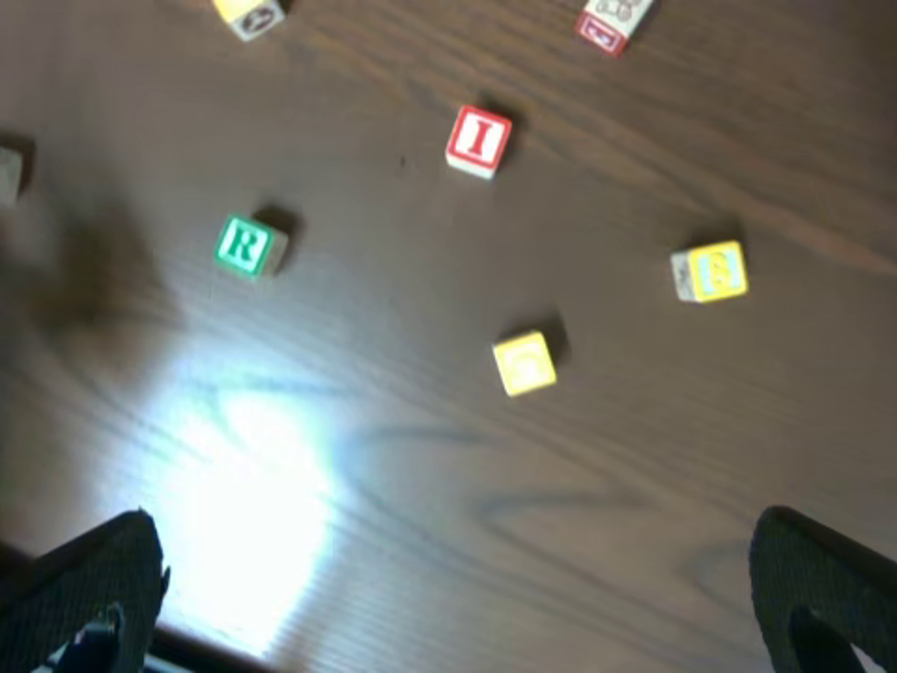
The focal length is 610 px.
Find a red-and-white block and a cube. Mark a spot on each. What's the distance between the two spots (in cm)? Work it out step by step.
Red-and-white block: at (479, 139), depth ≈ 34.5 cm
Cube: at (251, 251), depth ≈ 35.5 cm
Gap across the image ≈ 14.7 cm
Depth gap = 35.5 - 34.5 = 1.0 cm
Distance = sqrt(gap across the image^2 + depth gap^2) = sqrt(14.7^2 + 1.0^2) = 14.7 cm
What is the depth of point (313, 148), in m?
0.378
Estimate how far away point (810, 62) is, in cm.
36.4
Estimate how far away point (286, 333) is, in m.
0.387
